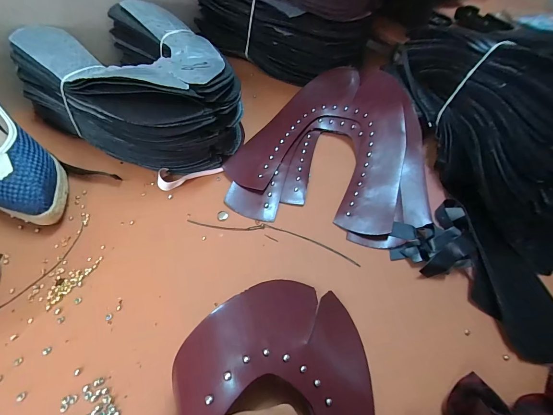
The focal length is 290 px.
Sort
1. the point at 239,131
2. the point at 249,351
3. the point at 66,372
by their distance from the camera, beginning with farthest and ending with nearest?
the point at 239,131, the point at 66,372, the point at 249,351

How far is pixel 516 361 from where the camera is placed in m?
0.27

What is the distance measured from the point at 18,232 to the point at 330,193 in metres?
0.36

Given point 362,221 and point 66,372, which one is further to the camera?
point 362,221

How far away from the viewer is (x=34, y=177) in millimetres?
300

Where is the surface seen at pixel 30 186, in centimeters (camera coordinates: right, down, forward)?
(-25.5, -2.2, 29.6)

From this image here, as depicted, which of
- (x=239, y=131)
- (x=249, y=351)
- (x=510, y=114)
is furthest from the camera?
(x=239, y=131)

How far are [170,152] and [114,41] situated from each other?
258 mm

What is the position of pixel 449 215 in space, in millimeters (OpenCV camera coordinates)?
(210, 10, 348)

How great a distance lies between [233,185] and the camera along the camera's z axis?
0.36m

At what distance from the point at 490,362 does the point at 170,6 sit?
0.66m

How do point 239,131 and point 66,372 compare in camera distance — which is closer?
point 66,372

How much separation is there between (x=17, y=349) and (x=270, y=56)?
50.0cm

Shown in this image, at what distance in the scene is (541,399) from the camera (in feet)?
0.76

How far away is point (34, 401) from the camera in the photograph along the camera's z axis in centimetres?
23.7

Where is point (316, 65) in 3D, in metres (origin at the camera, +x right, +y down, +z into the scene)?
(0.064, -0.226, 0.454)

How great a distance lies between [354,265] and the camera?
32.2 centimetres

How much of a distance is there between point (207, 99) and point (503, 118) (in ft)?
1.09

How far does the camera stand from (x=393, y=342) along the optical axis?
303 millimetres

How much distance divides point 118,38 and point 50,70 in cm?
15.7

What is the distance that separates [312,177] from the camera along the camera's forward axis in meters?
0.39

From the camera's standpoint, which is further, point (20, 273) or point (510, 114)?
point (510, 114)

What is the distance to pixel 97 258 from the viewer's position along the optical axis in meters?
0.31
